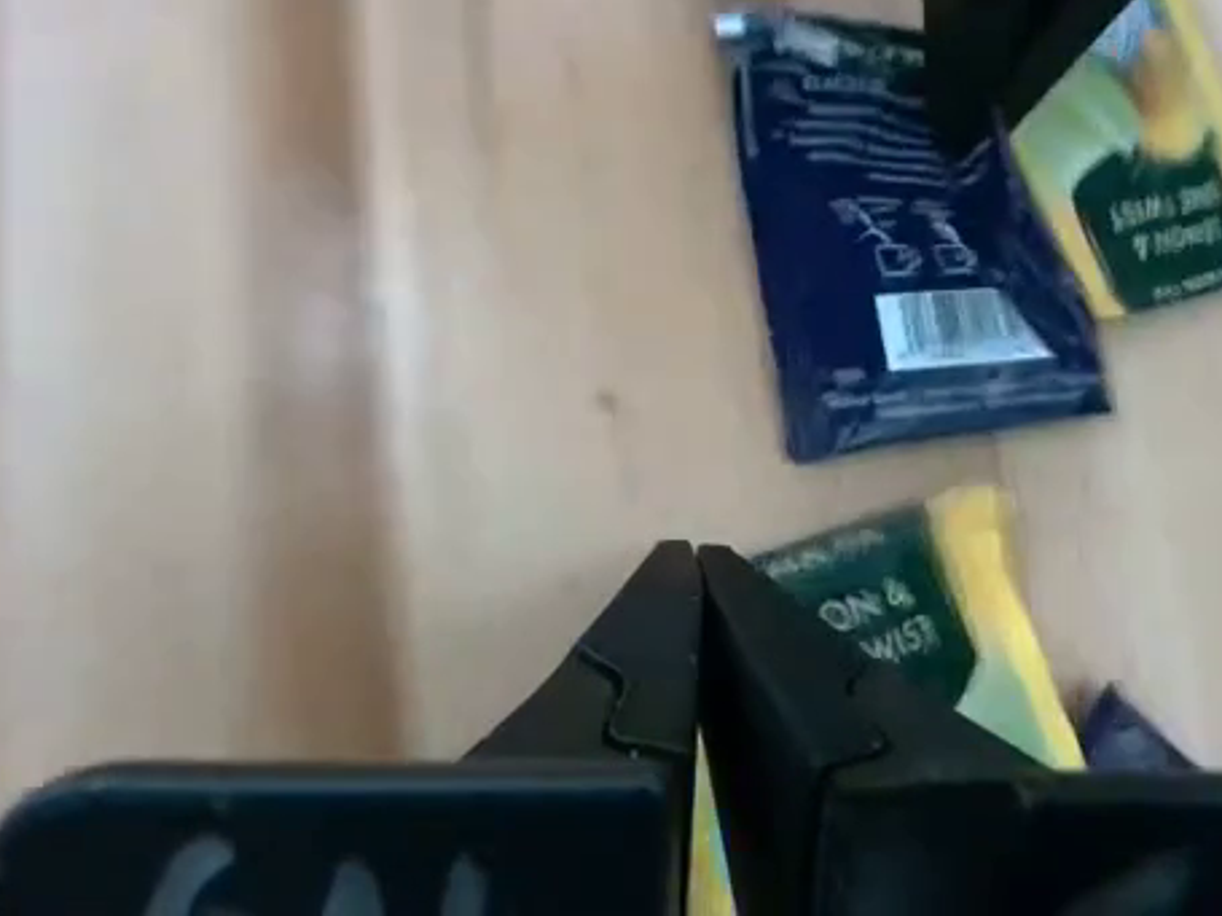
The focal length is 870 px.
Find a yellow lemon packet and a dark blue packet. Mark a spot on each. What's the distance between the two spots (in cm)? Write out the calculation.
Yellow lemon packet: at (906, 624), depth ~ 12.4 cm
Dark blue packet: at (906, 283), depth ~ 13.5 cm
Gap in the image plane ~ 5.1 cm
Depth gap = 13.5 - 12.4 = 1.1 cm
Distance = sqrt(gap in the image plane**2 + depth gap**2) = sqrt(5.1**2 + 1.1**2) = 5.2 cm
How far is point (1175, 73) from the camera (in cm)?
17.4
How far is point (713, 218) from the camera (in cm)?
13.1
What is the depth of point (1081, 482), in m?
0.146
